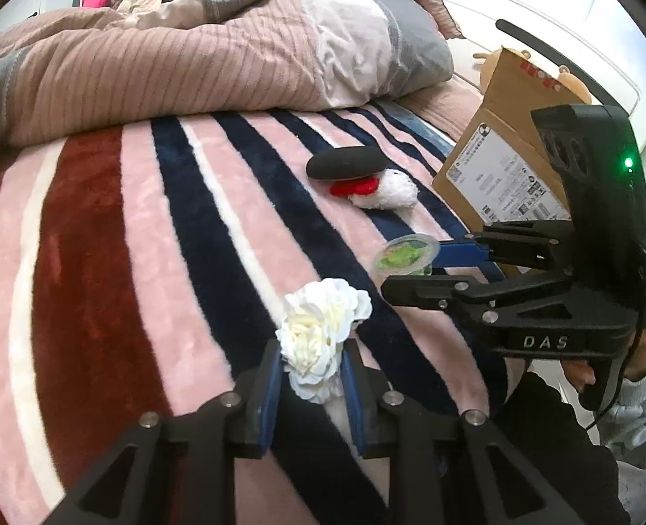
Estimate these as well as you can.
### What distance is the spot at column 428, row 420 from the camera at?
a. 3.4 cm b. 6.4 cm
b

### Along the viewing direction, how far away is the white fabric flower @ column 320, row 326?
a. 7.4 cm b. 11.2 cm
b

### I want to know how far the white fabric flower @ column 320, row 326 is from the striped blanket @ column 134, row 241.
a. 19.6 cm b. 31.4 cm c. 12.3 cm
c

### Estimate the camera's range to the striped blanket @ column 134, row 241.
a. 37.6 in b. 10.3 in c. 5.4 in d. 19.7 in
c

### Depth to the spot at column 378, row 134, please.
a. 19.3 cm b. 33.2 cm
b

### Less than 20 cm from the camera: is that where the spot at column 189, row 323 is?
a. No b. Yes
b

